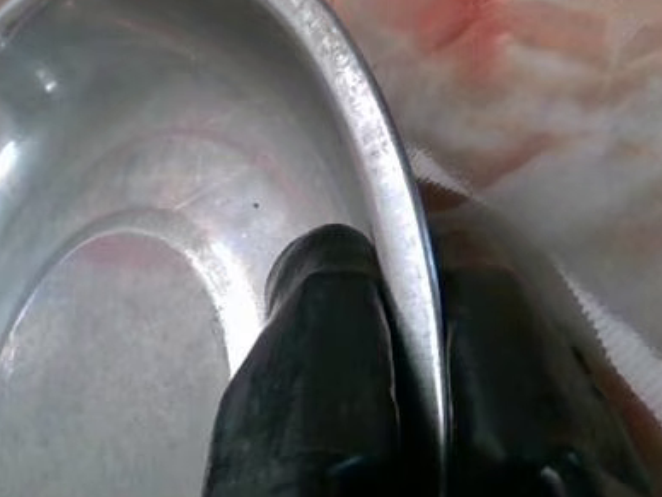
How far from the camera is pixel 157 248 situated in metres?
0.147

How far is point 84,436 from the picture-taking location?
0.474 ft

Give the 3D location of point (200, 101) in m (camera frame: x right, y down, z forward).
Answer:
(-0.028, -0.031, 0.144)

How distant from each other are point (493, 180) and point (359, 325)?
6.3 cm

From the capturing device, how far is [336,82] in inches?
3.34

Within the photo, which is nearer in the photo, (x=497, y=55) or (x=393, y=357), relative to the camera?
(x=393, y=357)

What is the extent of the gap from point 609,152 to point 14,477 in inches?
5.71

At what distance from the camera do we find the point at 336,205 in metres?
0.122

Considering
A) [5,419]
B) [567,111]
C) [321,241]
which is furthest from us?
[5,419]

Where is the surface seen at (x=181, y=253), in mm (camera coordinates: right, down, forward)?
(-31, 1, 142)

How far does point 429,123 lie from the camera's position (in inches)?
5.28

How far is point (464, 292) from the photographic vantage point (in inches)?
2.87

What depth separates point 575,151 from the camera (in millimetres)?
114

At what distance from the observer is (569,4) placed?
0.419 feet

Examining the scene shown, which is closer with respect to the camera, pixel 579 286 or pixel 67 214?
pixel 579 286

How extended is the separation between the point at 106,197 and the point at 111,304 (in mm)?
28

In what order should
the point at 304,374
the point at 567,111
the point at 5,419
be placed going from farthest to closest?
1. the point at 5,419
2. the point at 567,111
3. the point at 304,374

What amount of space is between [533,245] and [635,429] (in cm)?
3.3

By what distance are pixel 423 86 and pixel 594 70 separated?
0.112 ft

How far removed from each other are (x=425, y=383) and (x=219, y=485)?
0.022 metres

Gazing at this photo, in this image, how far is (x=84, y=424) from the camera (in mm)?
146

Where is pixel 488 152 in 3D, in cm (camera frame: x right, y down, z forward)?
(2.9, -1.7, 12.4)

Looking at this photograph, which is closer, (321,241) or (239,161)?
(321,241)
